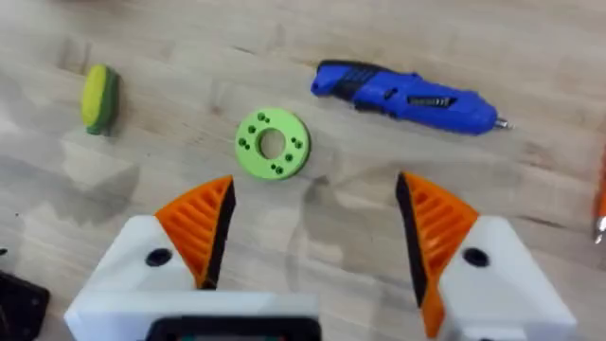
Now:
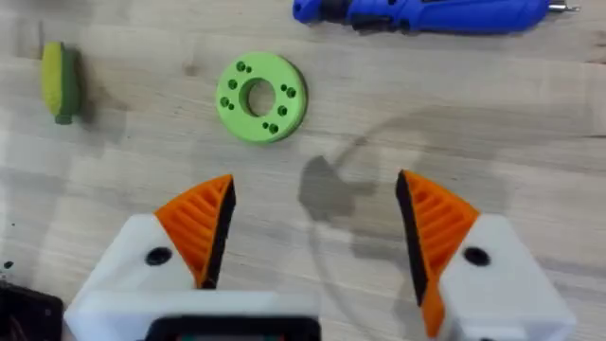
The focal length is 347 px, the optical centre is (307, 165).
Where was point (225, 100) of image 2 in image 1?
[243, 141]
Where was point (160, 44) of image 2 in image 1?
[194, 84]
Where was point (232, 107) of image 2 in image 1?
[248, 147]
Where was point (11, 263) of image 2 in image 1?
[5, 251]
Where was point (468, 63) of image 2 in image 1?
[436, 148]
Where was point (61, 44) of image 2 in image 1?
[106, 67]
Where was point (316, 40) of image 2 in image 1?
[324, 107]
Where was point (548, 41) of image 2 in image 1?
[494, 143]
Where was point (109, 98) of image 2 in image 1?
[138, 120]
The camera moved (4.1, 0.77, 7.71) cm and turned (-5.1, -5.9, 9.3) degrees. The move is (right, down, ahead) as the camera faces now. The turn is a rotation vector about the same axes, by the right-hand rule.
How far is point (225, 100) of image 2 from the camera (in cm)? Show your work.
Same point in image 1: (243, 141)
Lens distortion: small
Without the rotation = (243, 141) rotated by (5.1, 5.9, -9.3) degrees = (273, 118)
Parallax in x = 273 - 225 = 48 px
Pixels from centre = 273 - 307 = -34 px
Depth = (focal length × move right - pixels from centre × move ahead) / parallax = (347 × 4.1 - (-34) × 7.71) / 48 = (1422.7 - (-262.14)) / 48 = 1684.84 / 48 = 35.1 cm
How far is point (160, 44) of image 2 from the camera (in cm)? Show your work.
Same point in image 1: (194, 84)
Lens distortion: small
Without the rotation = (194, 84) rotated by (5.1, 5.9, -9.3) degrees = (216, 70)
Parallax in x = 216 - 160 = 56 px
Pixels from centre = 216 - 307 = -91 px
Depth = (focal length × move right - pixels from centre × move ahead) / parallax = (347 × 4.1 - (-91) × 7.71) / 56 = (1422.7 - (-701.61)) / 56 = 2124.31 / 56 = 37.9 cm
